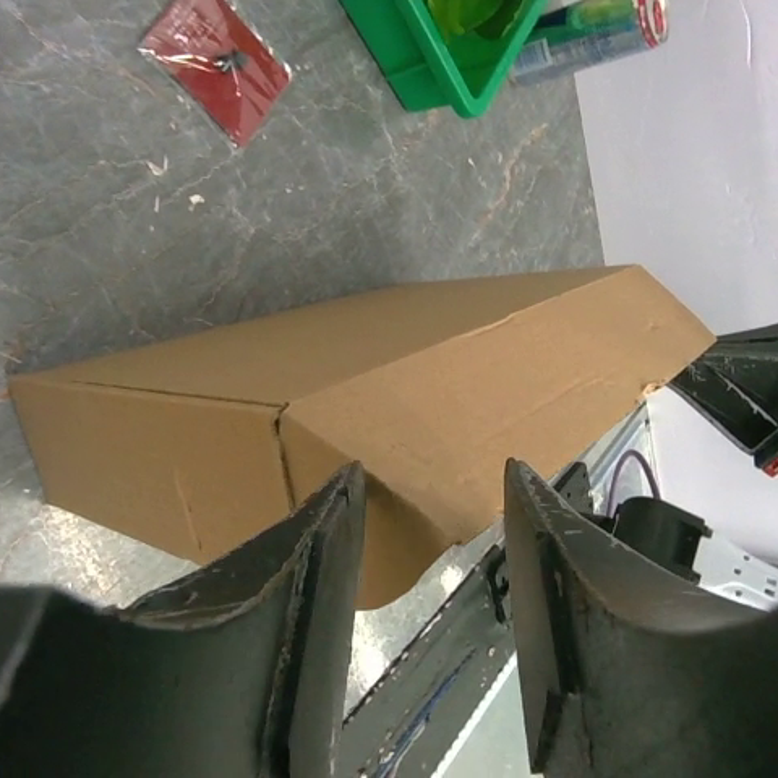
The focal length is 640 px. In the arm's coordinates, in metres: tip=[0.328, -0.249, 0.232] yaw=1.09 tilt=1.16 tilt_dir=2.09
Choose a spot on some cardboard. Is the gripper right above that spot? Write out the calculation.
Cardboard: pixel (183, 444)
Spot straight below the gripper: (389, 469)
Gap right in the picture: about -0.012 m
Gap up in the picture: about 0.004 m
Picture right, in the arm's axes = (cos(yaw), sin(yaw)) = (cos(1.09), sin(1.09)) = (0.462, 0.887)
Picture up, in the arm's axes = (-sin(yaw), cos(yaw)) = (-0.887, 0.462)
Move = gap right * picture right + gap up * picture up = -0.012 * (0.462, 0.887) + 0.004 * (-0.887, 0.462) = (-0.009, -0.009) m
Target = tip + move = (0.328, -0.249) + (-0.009, -0.009) = (0.319, -0.258) m
Distance to move = sqrt((-0.009)^2 + (-0.009)^2) = 0.013 m
Lined up (within 0.02 m)? 0.013 < 0.02, so yes
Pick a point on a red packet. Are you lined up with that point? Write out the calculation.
Red packet: pixel (216, 57)
Spot straight below the gripper: (389, 469)
Gap right in the picture: about 0.074 m, ignoring height (the point only appears left of the landing spot because of the viewpoint)
Gap up in the picture: about 0.204 m
Picture right, in the arm's axes = (cos(yaw), sin(yaw)) = (cos(1.09), sin(1.09)) = (0.462, 0.887)
Picture up, in the arm's axes = (-sin(yaw), cos(yaw)) = (-0.887, 0.462)
Move = gap right * picture right + gap up * picture up = 0.074 * (0.462, 0.887) + 0.204 * (-0.887, 0.462) = (-0.147, 0.160) m
Target = tip + move = (0.328, -0.249) + (-0.147, 0.160) = (0.181, -0.089) m
Distance to move = sqrt((-0.147)^2 + 0.160^2) = 0.217 m
Lined up (within 0.02 m)? 0.217 >= 0.02, so no
